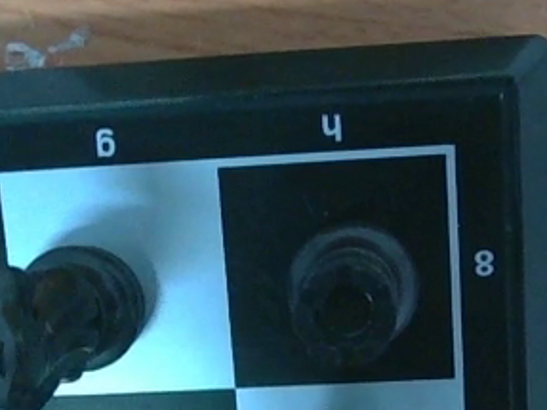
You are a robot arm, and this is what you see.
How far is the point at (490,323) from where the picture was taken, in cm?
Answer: 10
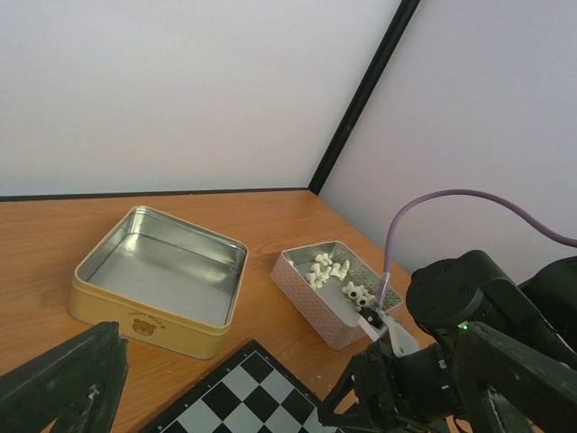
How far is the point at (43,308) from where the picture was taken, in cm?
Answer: 39
